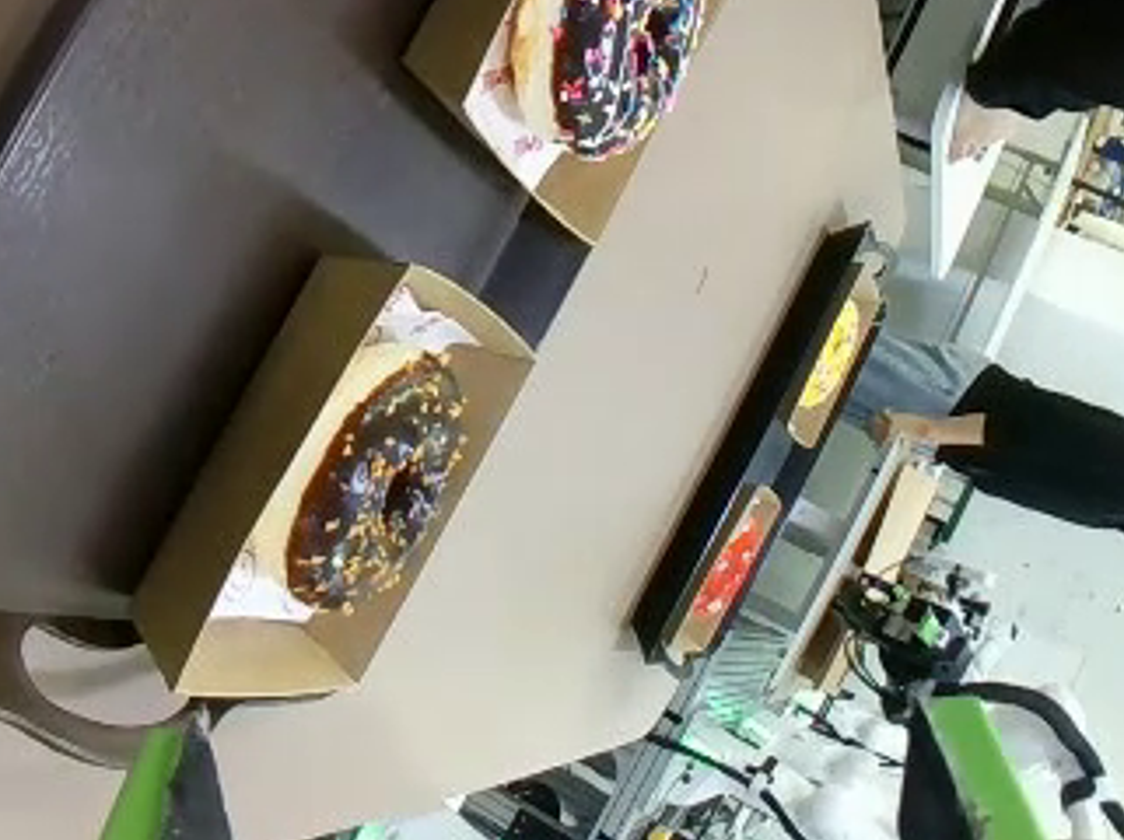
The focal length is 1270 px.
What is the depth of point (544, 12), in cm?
37.9
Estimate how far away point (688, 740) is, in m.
2.586
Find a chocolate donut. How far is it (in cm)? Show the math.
Location: (365, 516)
Endpoints: (311, 602), (448, 366)
Size in the image = √((448 - 311)² + (602 - 366)²) = 273 px
Real size ≈ 9.1 cm
Depth = focal length · real size / size in the image = 1270 · 9.1 / 273 = 42.3 cm
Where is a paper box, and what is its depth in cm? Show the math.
Location: (271, 642)
Endpoints: (217, 695), (443, 281)
Size in the image = √((443 - 217)² + (695 - 281)²) = 472 px
Real size ≈ 14.9 cm
Depth = focal length · real size / size in the image = 1270 · 14.9 / 472 = 40.1 cm
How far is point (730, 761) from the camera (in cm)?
277.9
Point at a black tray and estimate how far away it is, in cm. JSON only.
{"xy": [215, 124], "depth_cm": 31.2}
